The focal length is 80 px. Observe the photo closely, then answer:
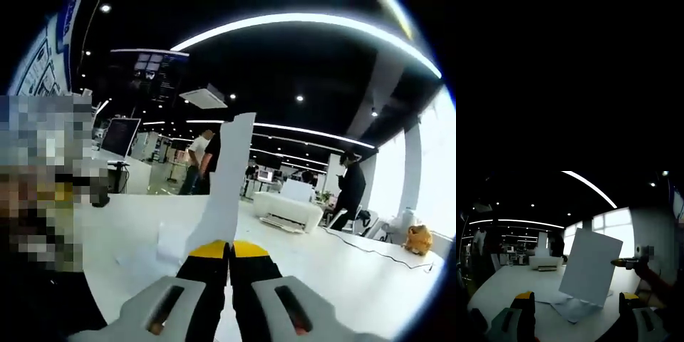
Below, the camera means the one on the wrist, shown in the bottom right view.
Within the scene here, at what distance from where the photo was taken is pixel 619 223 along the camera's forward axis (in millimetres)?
2100

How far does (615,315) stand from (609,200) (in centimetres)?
253.9

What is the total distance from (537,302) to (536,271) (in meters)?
0.570

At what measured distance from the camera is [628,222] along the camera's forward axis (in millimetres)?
1811

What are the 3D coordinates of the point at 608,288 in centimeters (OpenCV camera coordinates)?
(15.2, 12.8, 26.6)

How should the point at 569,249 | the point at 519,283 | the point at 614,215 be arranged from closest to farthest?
the point at 519,283
the point at 614,215
the point at 569,249

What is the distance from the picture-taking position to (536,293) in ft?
1.059

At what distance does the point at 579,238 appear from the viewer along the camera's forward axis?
0.322 meters

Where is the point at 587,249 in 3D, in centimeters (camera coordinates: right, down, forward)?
(7.0, -2.8, 30.8)

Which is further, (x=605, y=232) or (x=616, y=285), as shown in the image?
(x=605, y=232)

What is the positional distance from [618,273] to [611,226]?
7.387 ft

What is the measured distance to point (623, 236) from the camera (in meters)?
1.995

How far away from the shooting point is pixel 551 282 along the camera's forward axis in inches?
20.24

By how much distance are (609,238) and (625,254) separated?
2.278 meters

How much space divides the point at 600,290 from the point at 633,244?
91.55 inches

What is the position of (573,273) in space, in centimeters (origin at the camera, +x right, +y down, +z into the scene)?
(1.3, 6.8, 30.7)

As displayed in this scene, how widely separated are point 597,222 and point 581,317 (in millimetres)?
3376

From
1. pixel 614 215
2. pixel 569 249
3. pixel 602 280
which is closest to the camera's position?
pixel 602 280

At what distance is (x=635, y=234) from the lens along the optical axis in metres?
1.604

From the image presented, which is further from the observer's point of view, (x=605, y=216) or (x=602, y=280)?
(x=605, y=216)

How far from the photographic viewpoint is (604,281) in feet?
0.914

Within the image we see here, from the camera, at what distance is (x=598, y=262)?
29.3 centimetres

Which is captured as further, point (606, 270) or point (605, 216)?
point (605, 216)
